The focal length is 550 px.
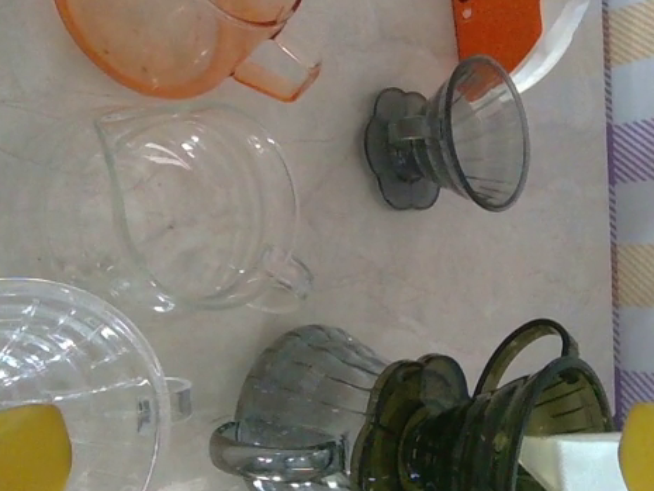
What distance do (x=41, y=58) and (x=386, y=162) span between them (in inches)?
9.01

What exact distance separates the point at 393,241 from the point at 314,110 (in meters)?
0.117

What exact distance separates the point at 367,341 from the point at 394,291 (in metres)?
0.045

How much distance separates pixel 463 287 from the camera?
0.483m

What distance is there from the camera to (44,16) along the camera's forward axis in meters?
0.253

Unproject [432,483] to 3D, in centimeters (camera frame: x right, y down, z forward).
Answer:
(4.6, 10.4, 24.3)

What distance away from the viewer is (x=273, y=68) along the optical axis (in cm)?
34.6

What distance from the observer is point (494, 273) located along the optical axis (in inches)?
20.39

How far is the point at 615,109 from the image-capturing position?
793 mm

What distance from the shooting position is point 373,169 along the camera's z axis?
15.32 inches

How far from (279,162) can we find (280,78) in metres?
0.055

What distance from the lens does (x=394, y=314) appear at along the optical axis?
1.372 ft

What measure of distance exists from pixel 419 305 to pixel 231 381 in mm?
178

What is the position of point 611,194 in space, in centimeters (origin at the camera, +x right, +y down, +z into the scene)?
(41.0, -7.3, 78.1)

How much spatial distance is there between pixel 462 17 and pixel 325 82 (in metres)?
0.183

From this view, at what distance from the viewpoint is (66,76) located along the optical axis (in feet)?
0.853

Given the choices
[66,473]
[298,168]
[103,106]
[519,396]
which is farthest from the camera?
[298,168]

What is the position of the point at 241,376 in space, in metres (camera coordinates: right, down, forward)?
(-0.049, 0.075, 0.323)

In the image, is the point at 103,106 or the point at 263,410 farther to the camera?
the point at 263,410

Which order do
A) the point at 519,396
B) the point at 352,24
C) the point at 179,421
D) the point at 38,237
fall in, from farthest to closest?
the point at 352,24, the point at 179,421, the point at 38,237, the point at 519,396

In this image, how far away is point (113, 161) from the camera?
273 millimetres

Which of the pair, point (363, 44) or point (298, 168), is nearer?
point (298, 168)

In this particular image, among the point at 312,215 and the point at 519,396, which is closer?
the point at 519,396
